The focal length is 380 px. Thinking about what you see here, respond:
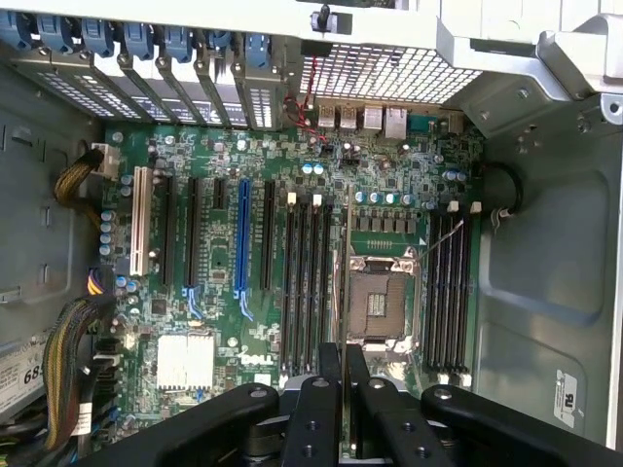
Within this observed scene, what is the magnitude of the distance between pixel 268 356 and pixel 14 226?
20.2cm

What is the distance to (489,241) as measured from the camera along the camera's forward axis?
0.33m

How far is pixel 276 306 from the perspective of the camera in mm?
325

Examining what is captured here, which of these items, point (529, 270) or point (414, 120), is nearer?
point (529, 270)

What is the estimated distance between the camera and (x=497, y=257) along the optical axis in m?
0.32

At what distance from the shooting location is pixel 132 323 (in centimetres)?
31.5

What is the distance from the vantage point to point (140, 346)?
316 mm

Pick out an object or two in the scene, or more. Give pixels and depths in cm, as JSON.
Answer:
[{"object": "socket", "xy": [381, 303], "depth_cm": 33.1}]

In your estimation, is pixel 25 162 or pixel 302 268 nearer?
pixel 25 162

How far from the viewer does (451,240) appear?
0.34 metres

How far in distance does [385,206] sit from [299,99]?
115 mm

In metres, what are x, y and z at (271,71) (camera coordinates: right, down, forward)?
(-0.022, -0.093, 0.212)

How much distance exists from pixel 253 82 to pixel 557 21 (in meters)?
0.17

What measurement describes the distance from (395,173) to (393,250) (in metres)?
0.07

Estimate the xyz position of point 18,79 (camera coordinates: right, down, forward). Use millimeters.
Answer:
(-169, -91, 218)

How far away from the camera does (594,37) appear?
0.623 ft

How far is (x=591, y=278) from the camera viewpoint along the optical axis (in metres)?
0.21

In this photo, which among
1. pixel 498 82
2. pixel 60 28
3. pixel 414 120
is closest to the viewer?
pixel 60 28
